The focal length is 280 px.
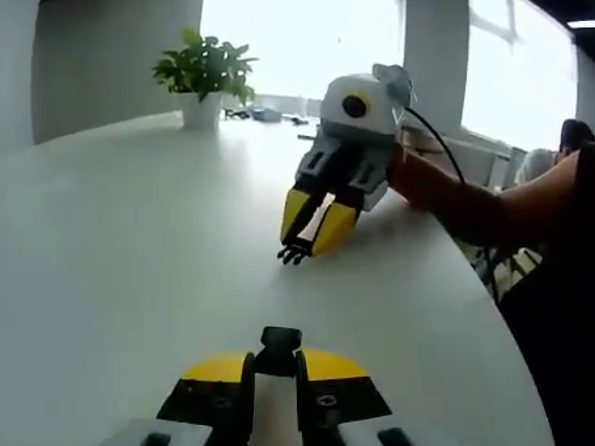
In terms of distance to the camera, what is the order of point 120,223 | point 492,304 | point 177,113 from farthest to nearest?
point 177,113, point 120,223, point 492,304

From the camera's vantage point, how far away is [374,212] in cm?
34.9

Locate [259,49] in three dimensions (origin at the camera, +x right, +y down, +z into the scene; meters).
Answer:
(-0.283, -1.464, 1.992)

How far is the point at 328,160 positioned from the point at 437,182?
0.623ft

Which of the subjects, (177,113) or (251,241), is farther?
(177,113)

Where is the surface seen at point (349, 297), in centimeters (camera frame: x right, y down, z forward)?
(3.9, 5.4, 19.5)

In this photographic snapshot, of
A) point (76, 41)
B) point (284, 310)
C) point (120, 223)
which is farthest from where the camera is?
point (76, 41)

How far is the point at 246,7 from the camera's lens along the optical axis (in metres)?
1.82

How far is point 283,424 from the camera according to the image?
4.10 inches

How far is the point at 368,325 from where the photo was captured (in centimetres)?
17.2

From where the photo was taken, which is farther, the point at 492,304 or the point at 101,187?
the point at 101,187

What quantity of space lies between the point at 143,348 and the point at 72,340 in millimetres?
49

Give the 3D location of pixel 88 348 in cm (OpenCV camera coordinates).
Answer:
(-11.8, 7.4, 11.4)

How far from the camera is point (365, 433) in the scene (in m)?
0.05

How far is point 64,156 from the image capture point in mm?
492

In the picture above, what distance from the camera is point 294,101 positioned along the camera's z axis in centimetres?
212.1

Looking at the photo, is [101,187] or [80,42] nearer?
[101,187]

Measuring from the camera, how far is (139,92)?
1.98m

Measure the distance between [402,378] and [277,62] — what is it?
238.8 cm

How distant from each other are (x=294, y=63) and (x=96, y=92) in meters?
1.89

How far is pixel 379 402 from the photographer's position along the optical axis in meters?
0.07

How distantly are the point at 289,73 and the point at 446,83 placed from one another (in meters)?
1.35

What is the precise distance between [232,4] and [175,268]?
2.56 m
